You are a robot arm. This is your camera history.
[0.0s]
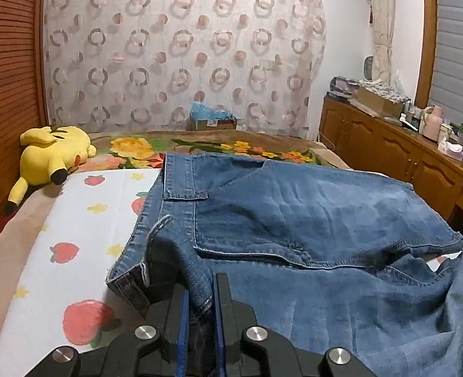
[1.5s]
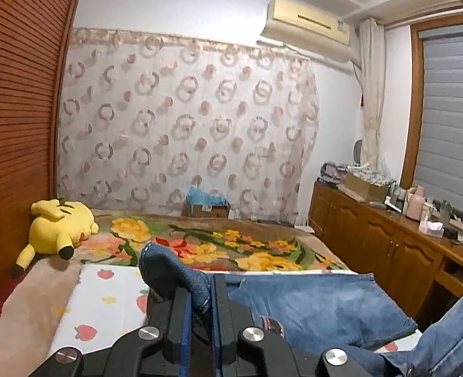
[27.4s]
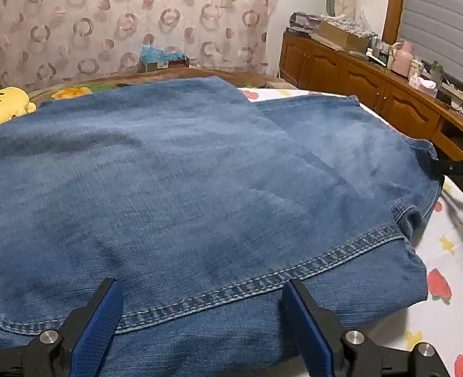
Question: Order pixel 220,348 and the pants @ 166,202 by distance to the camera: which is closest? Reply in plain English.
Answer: It's pixel 220,348.

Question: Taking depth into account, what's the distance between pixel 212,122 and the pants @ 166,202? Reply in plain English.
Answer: Around 10 centimeters.

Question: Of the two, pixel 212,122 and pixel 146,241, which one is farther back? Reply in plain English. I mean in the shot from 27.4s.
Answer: I'd go with pixel 212,122.

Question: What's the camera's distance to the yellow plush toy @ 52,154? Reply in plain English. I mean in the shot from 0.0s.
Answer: The depth is 77 centimeters.

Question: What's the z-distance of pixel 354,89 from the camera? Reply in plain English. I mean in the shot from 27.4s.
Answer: Estimated at 152 centimeters.

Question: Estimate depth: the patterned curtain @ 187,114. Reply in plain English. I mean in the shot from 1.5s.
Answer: The camera is 214 centimeters from the patterned curtain @ 187,114.

